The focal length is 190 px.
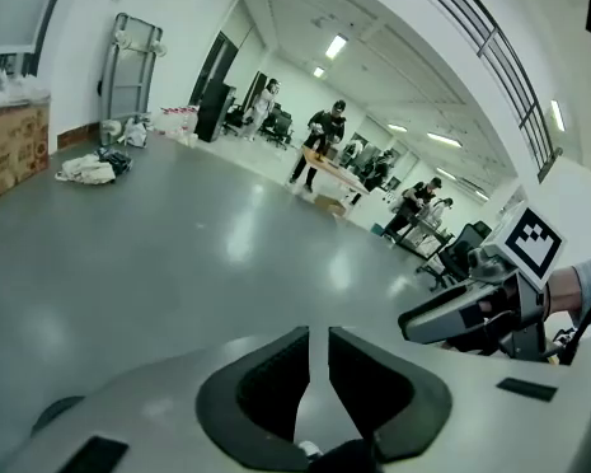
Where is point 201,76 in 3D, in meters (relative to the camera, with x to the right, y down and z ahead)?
(-1.867, -2.989, 2.912)

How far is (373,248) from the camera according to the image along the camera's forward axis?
2.27 metres

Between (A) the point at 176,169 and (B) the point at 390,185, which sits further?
(B) the point at 390,185

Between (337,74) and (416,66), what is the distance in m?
3.04

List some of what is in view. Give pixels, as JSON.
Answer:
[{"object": "metal cart", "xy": [126, 68]}, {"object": "table", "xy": [336, 169]}]

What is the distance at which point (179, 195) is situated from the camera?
1.31m

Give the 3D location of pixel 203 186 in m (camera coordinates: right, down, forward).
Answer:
(-0.779, -0.421, 1.558)

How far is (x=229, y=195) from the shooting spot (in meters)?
1.65

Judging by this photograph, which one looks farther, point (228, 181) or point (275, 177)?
point (275, 177)

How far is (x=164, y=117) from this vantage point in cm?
206.1

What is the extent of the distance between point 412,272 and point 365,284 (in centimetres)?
122.8

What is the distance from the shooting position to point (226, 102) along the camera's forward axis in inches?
116.01

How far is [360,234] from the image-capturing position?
95.69 inches

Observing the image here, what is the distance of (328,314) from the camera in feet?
3.59

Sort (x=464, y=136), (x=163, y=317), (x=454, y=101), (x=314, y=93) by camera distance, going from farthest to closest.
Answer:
(x=314, y=93)
(x=464, y=136)
(x=454, y=101)
(x=163, y=317)

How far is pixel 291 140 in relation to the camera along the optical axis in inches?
235.76

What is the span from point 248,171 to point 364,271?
1.79 metres

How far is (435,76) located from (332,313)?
3.68 metres
